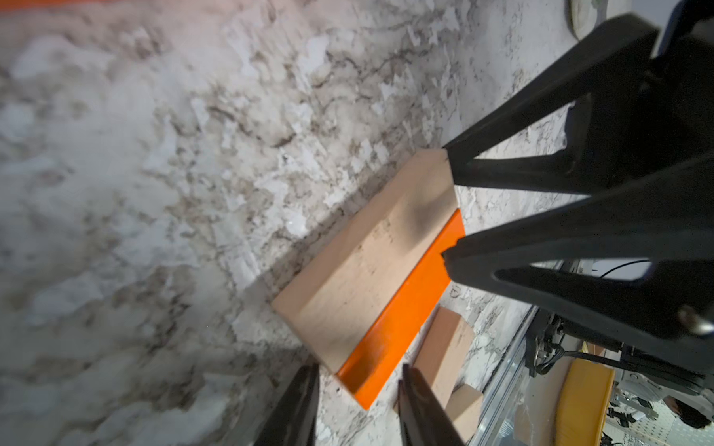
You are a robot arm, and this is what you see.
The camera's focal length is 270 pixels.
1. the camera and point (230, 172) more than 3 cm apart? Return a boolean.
True
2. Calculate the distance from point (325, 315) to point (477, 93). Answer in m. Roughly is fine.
~0.14 m
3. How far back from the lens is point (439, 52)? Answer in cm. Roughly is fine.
13 cm.
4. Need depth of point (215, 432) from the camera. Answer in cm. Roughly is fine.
It's roughly 8 cm from the lens.
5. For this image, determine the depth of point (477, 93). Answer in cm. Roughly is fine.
Depth: 15 cm.
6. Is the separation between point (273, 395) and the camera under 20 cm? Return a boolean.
True
